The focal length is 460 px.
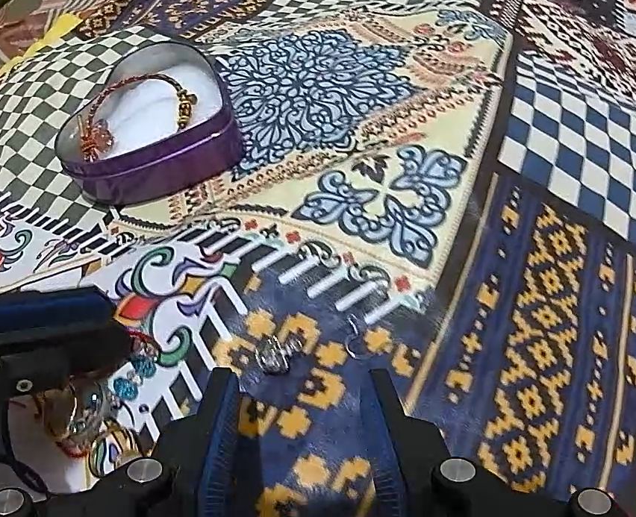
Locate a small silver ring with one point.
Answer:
(273, 356)

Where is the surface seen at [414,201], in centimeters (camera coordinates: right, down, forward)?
(3.5, -2.1, 16.6)

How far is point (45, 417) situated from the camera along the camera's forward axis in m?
0.128

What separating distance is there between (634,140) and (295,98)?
0.618ft

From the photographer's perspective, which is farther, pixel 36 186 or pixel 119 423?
pixel 36 186

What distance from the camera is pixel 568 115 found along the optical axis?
19.5 cm

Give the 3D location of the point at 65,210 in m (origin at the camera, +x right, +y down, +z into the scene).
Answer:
(-0.143, -0.028, 0.233)

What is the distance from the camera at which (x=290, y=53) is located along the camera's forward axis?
26.5 cm

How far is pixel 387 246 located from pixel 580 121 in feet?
0.428

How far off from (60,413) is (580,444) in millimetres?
168

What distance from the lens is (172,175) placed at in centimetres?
21.9

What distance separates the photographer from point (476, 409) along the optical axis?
0.123 meters

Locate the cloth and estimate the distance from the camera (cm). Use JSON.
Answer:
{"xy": [533, 225], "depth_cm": 16.6}

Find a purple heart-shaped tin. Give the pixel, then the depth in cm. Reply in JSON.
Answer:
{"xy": [160, 173], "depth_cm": 21.5}

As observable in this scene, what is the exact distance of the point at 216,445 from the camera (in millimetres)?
87

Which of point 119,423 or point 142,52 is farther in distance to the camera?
point 142,52

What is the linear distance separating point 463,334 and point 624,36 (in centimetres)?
44.4

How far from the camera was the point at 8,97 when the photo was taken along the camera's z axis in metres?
0.284

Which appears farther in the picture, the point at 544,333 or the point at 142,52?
the point at 142,52

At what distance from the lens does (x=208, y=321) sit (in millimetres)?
145
